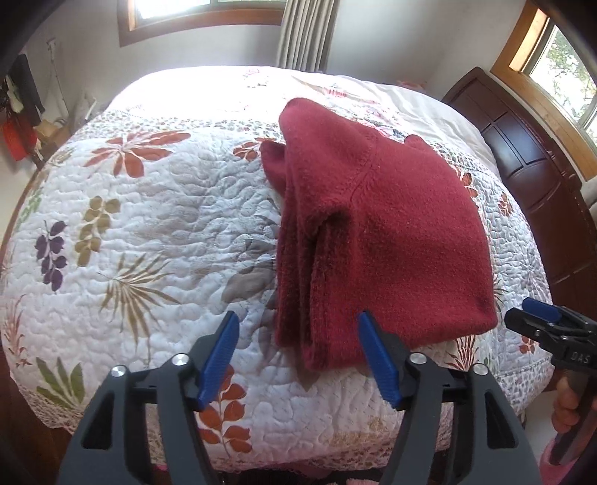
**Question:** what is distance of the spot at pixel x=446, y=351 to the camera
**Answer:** 0.208 metres.

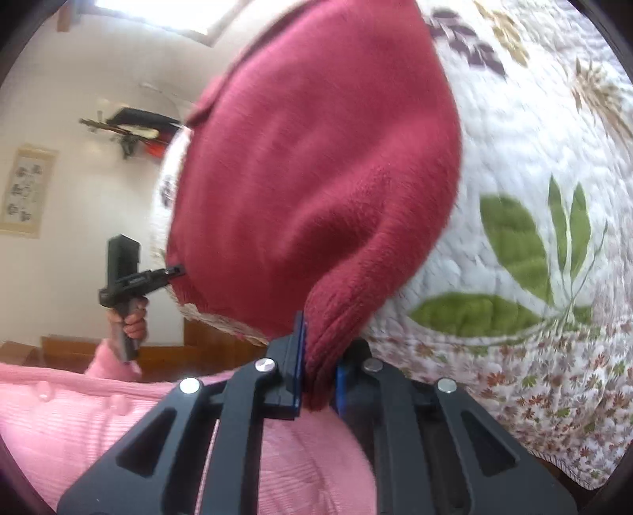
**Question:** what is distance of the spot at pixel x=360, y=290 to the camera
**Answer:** 0.101 metres.

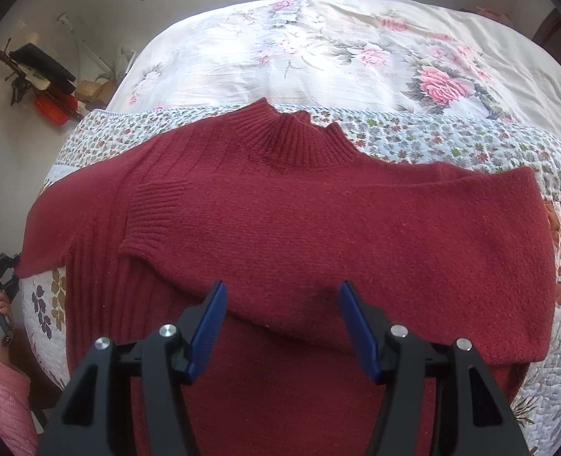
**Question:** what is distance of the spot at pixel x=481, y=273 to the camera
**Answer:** 0.112 metres.

